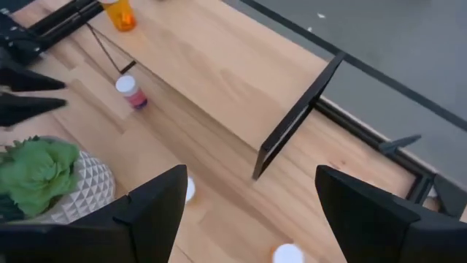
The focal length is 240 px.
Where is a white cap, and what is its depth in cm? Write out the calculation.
Location: (286, 250)
Endpoints: (273, 253), (302, 253)
Apparent size = 302 − 273 = 29 px
Actual size ≈ 4.2 cm
Distance from the camera = focal length × actual size / apparent size = 240 × 4.2 / 29 = 34.8 cm
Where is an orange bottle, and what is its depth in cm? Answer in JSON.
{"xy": [124, 12], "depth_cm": 39.5}
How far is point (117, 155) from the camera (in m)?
0.49
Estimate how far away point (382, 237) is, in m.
0.07
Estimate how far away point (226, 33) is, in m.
0.42
